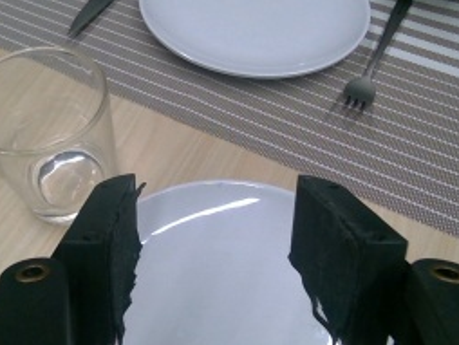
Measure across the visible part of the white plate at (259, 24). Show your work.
Real size ~ 18.6 cm
Edge pixels: (147, 24), (367, 24)
Apparent size = 367 - 147 = 220 px
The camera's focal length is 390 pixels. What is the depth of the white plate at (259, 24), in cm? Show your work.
Depth = focal length * real size / apparent size = 390 * 18.6 / 220 = 33.0 cm
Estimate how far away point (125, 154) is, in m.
0.28
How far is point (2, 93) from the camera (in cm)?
21.8
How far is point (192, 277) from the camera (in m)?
0.23
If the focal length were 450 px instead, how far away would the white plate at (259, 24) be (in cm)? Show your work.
Depth = focal length * real size / apparent size = 450 * 18.6 / 220 = 38.0 cm
